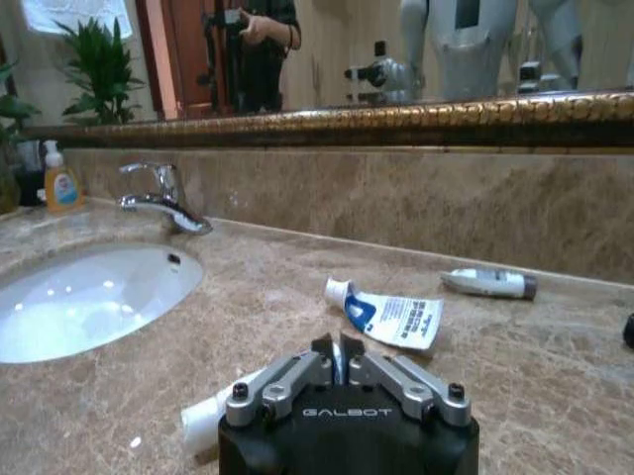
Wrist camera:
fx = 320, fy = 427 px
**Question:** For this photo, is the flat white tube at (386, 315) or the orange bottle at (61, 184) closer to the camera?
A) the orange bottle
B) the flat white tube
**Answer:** B

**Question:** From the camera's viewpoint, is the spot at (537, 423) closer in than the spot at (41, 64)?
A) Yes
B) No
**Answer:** A

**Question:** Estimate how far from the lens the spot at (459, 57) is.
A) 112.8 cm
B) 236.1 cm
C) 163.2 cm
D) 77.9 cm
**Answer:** A

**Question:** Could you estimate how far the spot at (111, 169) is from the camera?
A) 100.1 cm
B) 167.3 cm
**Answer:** A

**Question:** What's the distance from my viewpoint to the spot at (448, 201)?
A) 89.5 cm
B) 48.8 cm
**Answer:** B

